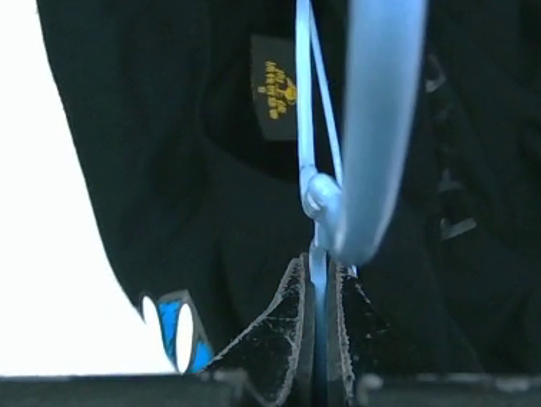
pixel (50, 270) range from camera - 10.6 inches
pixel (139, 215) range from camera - 10.2 inches
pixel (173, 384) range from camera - 1.4 inches
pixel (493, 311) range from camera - 11.9 inches
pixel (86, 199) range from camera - 10.9 inches
